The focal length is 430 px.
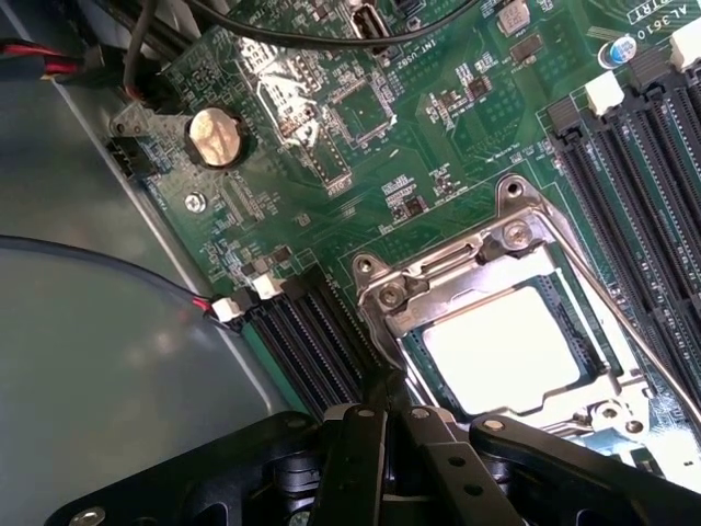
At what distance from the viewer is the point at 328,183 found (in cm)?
15.3

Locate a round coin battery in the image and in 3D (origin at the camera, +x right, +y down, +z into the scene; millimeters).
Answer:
[217, 137], at (-47, -46, 152)

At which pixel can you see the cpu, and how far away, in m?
(501, 353), 0.148 m

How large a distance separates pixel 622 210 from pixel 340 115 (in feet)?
0.31

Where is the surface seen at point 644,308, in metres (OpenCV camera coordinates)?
(0.093, 0.013, 0.134)

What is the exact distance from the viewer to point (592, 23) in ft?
0.39

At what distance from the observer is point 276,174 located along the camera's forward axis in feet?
0.52

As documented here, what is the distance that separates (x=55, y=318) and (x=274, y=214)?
0.08 metres

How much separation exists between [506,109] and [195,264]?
0.13m

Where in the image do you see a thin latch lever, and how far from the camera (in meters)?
(605, 295), 0.125 meters

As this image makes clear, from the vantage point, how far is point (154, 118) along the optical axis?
162mm

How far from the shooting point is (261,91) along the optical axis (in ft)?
0.49

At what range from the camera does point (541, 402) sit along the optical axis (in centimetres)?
15.1

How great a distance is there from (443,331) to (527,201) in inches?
2.03

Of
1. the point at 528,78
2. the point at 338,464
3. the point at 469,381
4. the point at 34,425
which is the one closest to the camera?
the point at 338,464

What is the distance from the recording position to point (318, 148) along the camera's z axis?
0.15m

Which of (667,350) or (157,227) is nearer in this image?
(667,350)

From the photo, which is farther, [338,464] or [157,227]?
[157,227]

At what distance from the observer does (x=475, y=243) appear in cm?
14.0

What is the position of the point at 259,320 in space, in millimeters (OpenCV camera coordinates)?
(-36, 21, 173)
